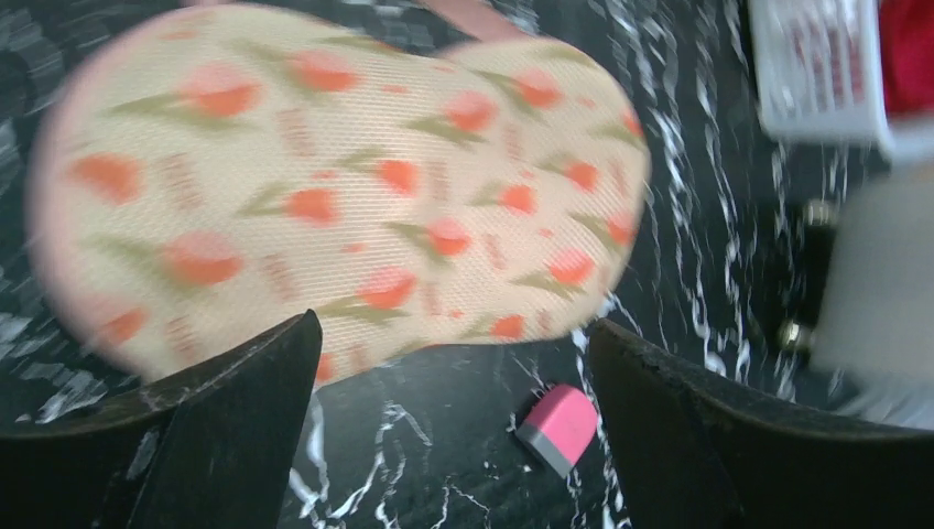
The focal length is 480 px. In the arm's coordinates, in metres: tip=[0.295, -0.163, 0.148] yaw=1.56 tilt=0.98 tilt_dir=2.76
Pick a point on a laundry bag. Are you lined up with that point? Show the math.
Laundry bag: at (330, 187)
Spot straight below the gripper: (368, 310)
Gap right in the picture ≈ -0.018 m
Gap up in the picture ≈ 0.057 m
Picture right, in the arm's axes = (cos(yaw), sin(yaw)) = (cos(1.56), sin(1.56)) = (0.011, 1.000)
Picture up, in the arm's axes = (-sin(yaw), cos(yaw)) = (-1.000, 0.011)
Move = gap right × picture right + gap up × picture up = -0.018 × (0.011, 1.000) + 0.057 × (-1.000, 0.011) = (-0.057, -0.017) m
Target = tip + move = (0.295, -0.163) + (-0.057, -0.017) = (0.238, -0.180) m
Length of the move = √((-0.057)² + (-0.017)²) = 0.059 m
Lined up (within 0.02 m)? 0.059 ≥ 0.02, so no
